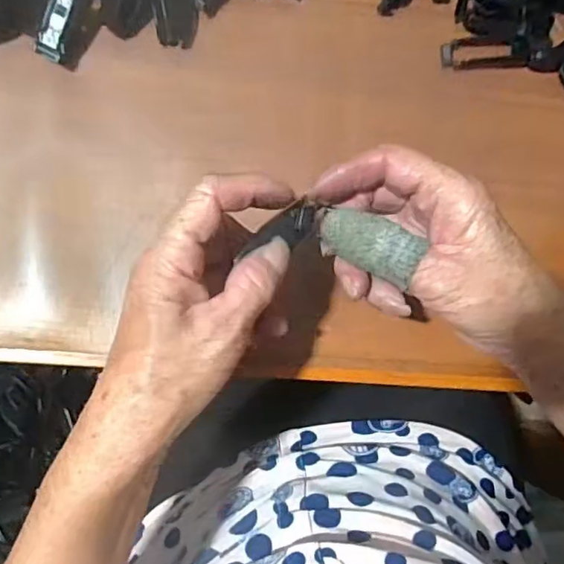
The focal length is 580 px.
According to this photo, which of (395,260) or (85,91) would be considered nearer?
(395,260)

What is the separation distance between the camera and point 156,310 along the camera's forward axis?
0.241m

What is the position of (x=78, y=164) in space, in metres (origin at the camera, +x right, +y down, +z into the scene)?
(-0.121, -0.069, 0.355)

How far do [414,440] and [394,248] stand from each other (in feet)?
0.749

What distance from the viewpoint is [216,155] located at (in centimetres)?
35.9

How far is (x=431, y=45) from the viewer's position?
0.376 meters

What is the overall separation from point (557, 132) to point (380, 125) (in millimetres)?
109

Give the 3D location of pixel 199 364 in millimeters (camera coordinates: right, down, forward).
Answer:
(-34, 35, 239)

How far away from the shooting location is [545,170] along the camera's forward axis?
0.377m

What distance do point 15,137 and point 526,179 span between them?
31.8cm

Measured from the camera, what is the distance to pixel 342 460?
411mm

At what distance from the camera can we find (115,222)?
349 millimetres

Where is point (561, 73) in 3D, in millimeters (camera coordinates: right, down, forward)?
(177, -130, 380)

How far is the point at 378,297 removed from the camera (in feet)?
0.975

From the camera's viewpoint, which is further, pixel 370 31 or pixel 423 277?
pixel 370 31

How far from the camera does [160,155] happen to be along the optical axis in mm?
359

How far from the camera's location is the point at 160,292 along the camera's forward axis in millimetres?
243

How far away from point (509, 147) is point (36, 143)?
0.957 ft

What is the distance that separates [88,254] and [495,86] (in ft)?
0.893

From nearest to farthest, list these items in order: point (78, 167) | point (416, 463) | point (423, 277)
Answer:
point (423, 277)
point (78, 167)
point (416, 463)

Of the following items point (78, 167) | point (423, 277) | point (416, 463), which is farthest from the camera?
point (416, 463)

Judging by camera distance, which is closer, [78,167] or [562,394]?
[562,394]

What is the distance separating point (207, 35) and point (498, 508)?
385 mm
